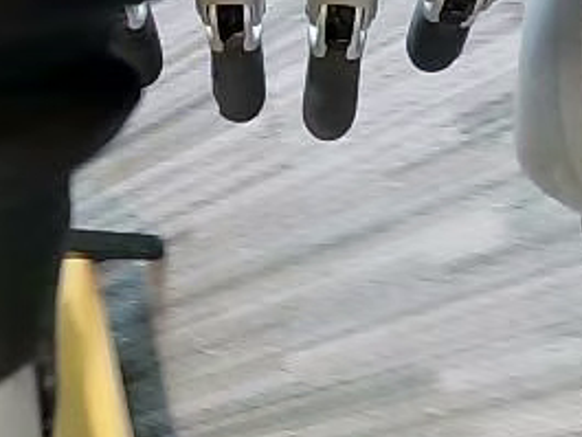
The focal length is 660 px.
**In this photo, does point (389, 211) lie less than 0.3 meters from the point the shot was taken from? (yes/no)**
No

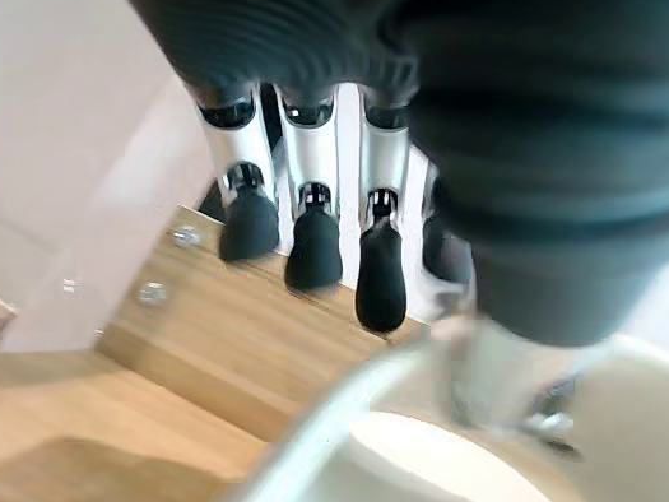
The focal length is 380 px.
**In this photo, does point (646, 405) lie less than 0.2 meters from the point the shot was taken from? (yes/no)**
Yes

